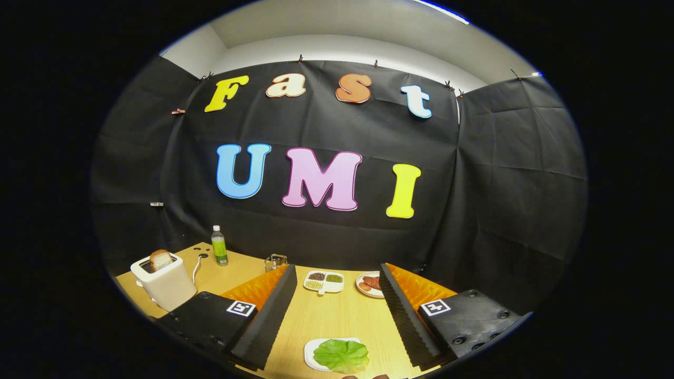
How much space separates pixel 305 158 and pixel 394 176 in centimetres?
45.1

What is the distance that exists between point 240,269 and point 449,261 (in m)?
1.102

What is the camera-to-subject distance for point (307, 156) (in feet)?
2.621

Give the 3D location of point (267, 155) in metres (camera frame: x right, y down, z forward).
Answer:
(-0.372, -0.235, 0.787)

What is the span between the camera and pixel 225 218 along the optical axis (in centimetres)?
79.0

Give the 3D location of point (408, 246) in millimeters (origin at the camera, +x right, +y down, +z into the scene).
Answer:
(371, 320, 872)

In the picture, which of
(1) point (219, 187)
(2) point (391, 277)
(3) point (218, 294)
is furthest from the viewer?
(1) point (219, 187)

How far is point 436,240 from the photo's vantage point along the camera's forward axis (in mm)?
900

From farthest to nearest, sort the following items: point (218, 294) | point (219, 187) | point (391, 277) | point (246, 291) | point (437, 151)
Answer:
point (437, 151) → point (219, 187) → point (218, 294) → point (391, 277) → point (246, 291)

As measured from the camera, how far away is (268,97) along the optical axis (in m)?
0.766

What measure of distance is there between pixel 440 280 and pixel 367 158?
92.0 cm

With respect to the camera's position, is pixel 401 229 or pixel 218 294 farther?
pixel 401 229

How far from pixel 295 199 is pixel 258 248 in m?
0.370

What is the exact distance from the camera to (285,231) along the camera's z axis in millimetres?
812

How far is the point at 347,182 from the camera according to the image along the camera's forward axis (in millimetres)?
820

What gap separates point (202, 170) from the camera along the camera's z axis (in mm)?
762

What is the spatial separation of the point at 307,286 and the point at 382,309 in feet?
0.988

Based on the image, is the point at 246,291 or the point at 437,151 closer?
the point at 246,291

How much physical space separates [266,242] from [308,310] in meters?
0.489

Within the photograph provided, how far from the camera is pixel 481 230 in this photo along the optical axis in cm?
67.5

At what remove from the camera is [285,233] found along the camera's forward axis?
812 millimetres

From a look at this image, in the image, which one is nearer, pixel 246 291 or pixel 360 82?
pixel 246 291

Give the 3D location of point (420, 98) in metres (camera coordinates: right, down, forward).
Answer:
(0.492, -0.708, 0.834)
